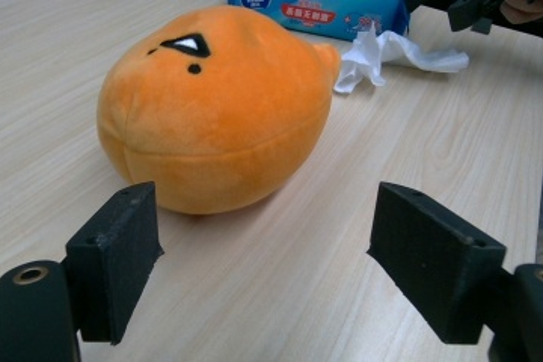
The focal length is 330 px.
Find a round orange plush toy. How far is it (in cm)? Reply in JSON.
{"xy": [216, 97], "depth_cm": 14.5}
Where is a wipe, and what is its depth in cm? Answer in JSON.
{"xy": [386, 49], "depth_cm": 31.7}
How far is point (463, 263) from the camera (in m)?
0.067
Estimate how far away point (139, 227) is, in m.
0.084
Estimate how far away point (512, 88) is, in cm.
33.2
